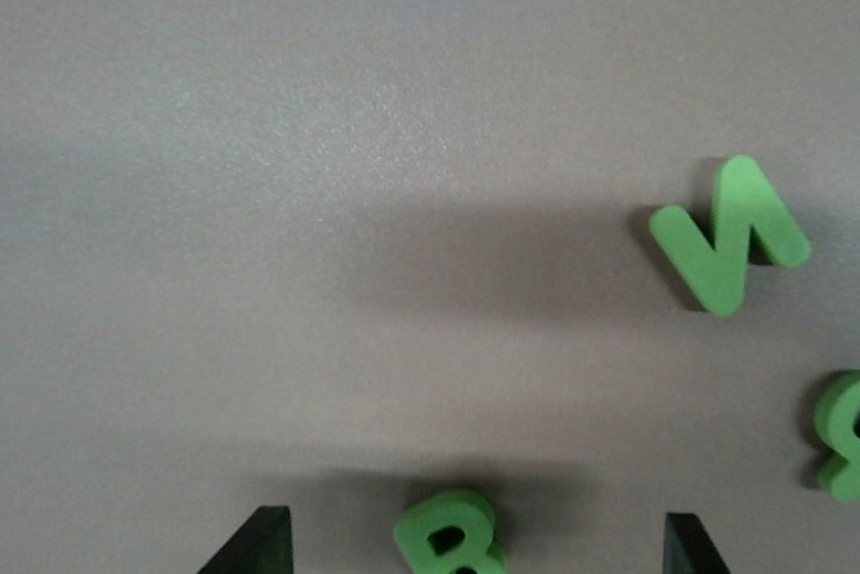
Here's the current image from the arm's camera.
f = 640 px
Input: To drag a cursor across this photo from the small green letter located at (445,533) to the teal letter located at (748,205), which way would you move the mouse, right or left?
Output: Right
Input: Tap the teal letter located at (748,205) on its side farthest from the small green letter located at (445,533). Does it scoot left or right as the camera sees it?
Output: Left
